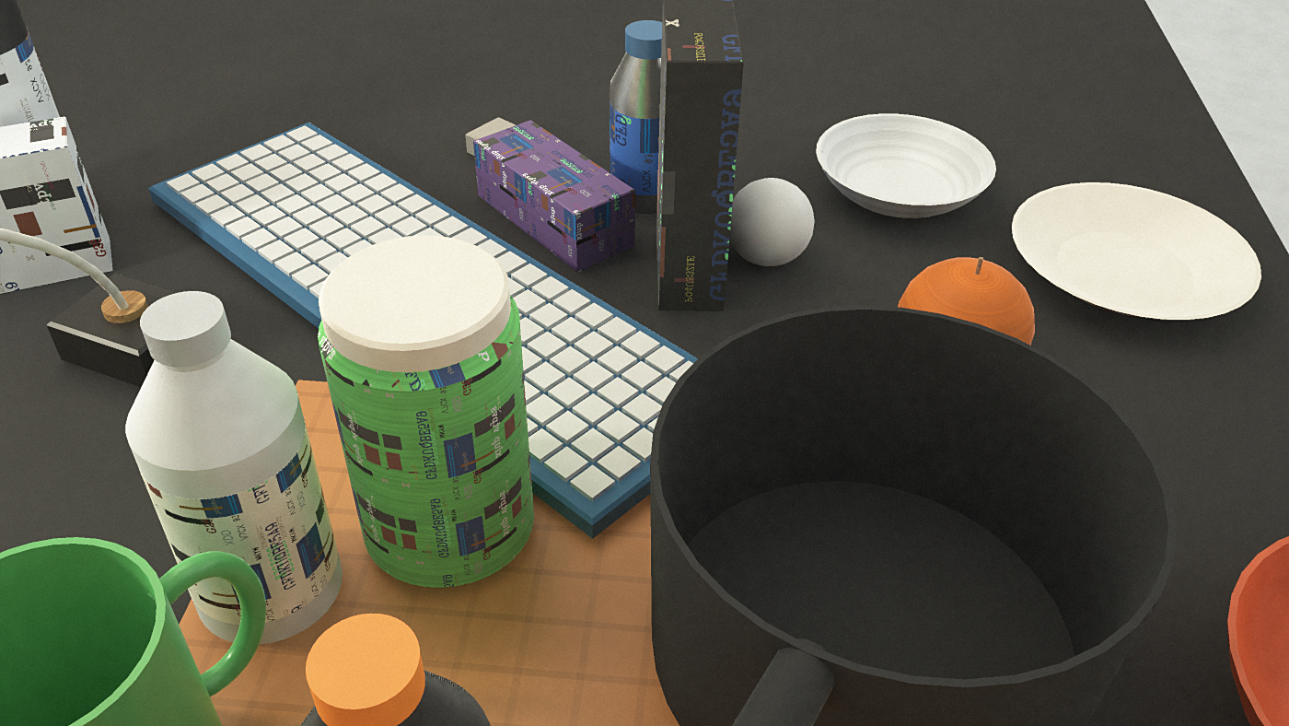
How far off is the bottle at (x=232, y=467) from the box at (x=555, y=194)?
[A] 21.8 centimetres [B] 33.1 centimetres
B
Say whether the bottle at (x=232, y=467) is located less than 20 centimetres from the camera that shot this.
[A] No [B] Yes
A
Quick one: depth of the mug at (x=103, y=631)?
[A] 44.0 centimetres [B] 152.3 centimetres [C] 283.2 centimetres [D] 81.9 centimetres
A
